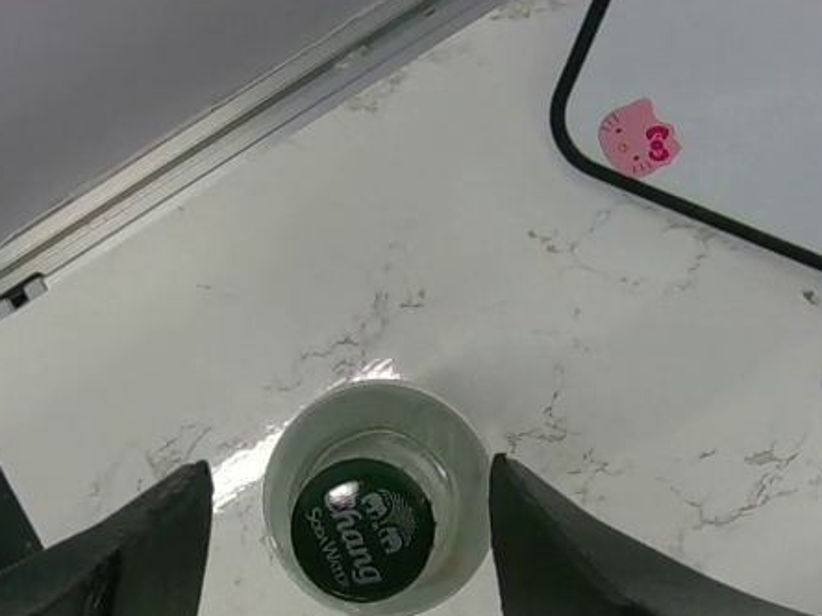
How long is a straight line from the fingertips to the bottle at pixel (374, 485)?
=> Around 1.8 cm to the bottle at pixel (374, 485).
